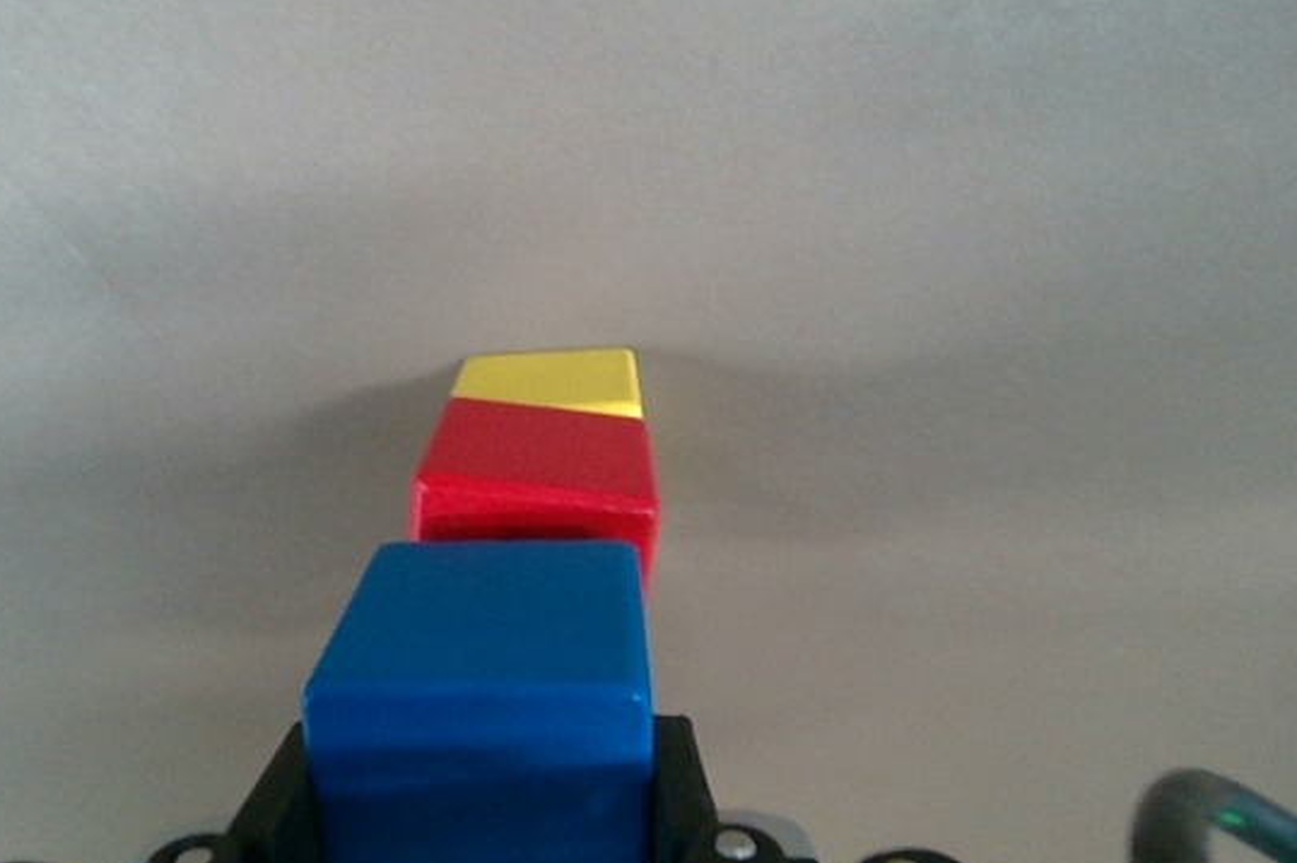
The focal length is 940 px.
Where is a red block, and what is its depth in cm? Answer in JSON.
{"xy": [509, 471], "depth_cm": 19.3}
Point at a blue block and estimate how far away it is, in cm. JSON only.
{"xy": [478, 695], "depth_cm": 12.9}
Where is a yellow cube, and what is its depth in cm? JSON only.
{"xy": [570, 379], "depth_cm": 25.2}
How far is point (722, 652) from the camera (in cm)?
30.9
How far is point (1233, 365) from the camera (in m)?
0.267
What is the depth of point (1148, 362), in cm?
26.8
